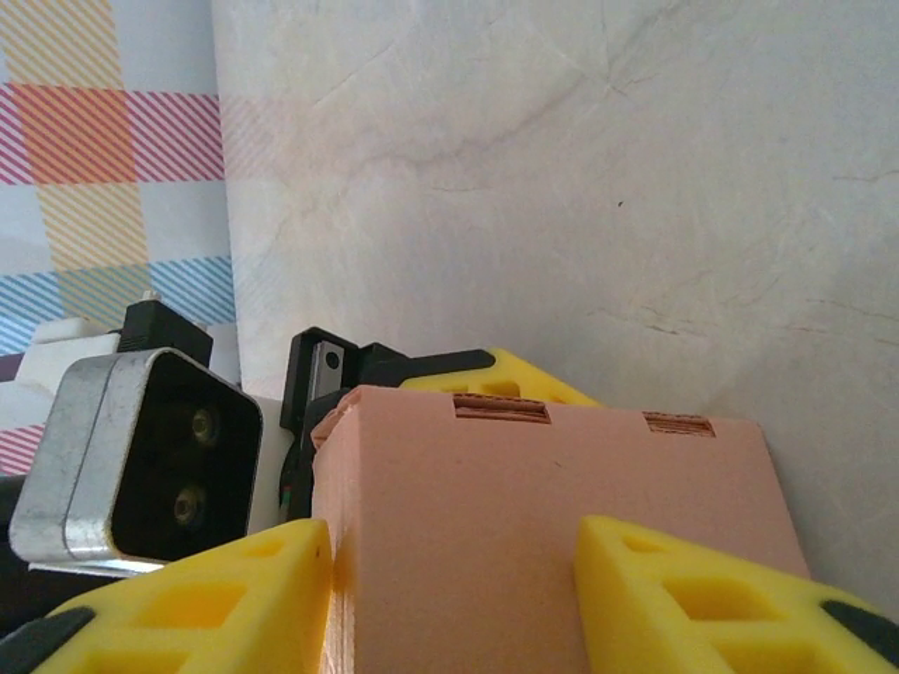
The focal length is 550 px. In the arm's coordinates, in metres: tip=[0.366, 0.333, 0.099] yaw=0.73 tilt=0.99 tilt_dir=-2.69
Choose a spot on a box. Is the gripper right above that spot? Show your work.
Box: pixel (454, 499)
Where the gripper would land: (731, 431)
Offset right in the picture ~ 0.001 m
Offset up in the picture ~ 0.009 m, after correcting for the viewing angle (in raw pixels, the point is below the landing spot)
Picture right, in the arm's axes = (cos(yaw), sin(yaw)) = (cos(0.73), sin(0.73)) = (0.745, 0.667)
Picture up, in the arm's axes = (-sin(yaw), cos(yaw)) = (-0.667, 0.745)
Move = offset right * picture right + offset up * picture up = 0.001 * (0.745, 0.667) + 0.009 * (-0.667, 0.745) = (-0.005, 0.007) m
Target = tip + move = (0.366, 0.333) + (-0.005, 0.007) = (0.361, 0.340) m
Length of the move = sqrt((-0.005)**2 + 0.007**2) = 0.009 m
Lined up (within 0.02 m)? 0.009 < 0.02, so yes
